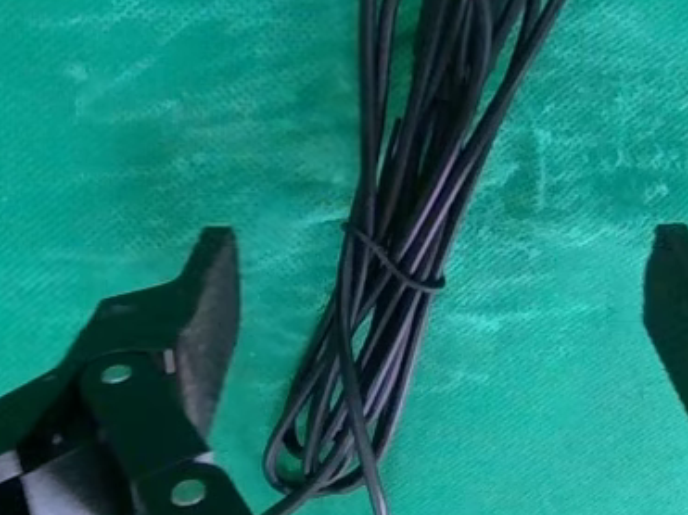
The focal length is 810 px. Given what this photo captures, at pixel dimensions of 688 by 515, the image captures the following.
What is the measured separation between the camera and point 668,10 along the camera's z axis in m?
0.16

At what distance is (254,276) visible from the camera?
0.576 ft

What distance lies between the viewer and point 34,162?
0.17 meters

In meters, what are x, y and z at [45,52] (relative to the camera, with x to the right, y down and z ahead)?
(-0.057, -0.040, 0.158)

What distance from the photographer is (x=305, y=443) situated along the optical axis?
18.7 centimetres

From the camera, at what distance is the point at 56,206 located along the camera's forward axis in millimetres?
168

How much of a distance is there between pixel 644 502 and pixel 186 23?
6.26 inches

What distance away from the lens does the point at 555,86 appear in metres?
0.17

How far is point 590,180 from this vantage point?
0.17m

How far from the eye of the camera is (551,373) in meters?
0.19

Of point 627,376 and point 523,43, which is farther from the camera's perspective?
point 627,376

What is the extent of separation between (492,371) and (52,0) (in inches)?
4.78

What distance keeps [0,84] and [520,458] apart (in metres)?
0.14

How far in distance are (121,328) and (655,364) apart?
12.9 centimetres

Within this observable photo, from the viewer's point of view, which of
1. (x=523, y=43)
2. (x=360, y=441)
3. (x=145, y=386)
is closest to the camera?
(x=145, y=386)

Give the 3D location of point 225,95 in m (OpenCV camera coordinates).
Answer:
(-0.023, -0.033, 0.163)

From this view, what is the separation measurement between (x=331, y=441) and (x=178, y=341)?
7.7cm

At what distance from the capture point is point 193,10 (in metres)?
0.16

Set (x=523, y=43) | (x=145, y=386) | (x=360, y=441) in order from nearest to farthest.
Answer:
(x=145, y=386) < (x=523, y=43) < (x=360, y=441)

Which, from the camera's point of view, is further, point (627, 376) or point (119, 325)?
point (627, 376)

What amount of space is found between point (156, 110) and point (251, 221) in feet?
0.10

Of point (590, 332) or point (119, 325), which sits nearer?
point (119, 325)

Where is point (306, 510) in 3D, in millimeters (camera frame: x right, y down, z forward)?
(-9, 60, 196)
